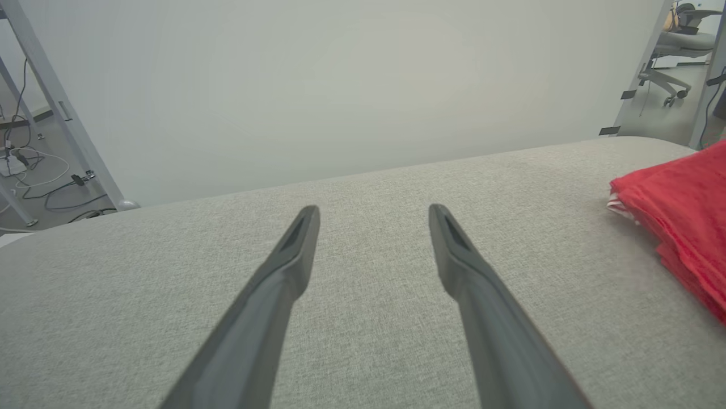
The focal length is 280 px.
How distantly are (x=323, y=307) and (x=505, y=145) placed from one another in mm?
622

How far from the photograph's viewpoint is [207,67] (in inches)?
18.36

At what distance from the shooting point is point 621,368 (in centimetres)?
15.6

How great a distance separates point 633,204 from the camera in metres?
0.246

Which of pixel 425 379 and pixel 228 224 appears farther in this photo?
pixel 228 224

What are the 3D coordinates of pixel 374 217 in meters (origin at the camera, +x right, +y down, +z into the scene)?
(0.012, 0.024, 0.286)

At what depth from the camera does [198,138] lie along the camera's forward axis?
53.0 cm

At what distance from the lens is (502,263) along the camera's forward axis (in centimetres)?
22.6

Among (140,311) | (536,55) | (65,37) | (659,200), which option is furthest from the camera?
(536,55)

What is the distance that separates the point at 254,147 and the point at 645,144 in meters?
0.708

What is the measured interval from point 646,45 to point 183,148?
101.1 centimetres

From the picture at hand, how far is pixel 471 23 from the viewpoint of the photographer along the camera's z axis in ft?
1.630

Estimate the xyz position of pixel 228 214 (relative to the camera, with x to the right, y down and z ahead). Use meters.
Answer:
(-0.151, 0.023, 0.310)

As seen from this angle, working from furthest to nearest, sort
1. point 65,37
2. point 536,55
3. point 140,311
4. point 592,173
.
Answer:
point 536,55
point 65,37
point 592,173
point 140,311

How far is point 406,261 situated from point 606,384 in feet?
0.470

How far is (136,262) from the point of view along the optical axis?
0.248 m

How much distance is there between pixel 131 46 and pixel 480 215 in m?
0.578

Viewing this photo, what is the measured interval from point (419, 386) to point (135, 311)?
0.698 feet

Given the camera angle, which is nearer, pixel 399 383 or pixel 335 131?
pixel 399 383

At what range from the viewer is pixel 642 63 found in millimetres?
600

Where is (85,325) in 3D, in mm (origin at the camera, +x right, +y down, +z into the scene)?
(-208, 99, 196)

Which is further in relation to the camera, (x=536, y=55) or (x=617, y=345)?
(x=536, y=55)

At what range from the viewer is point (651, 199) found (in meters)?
0.238
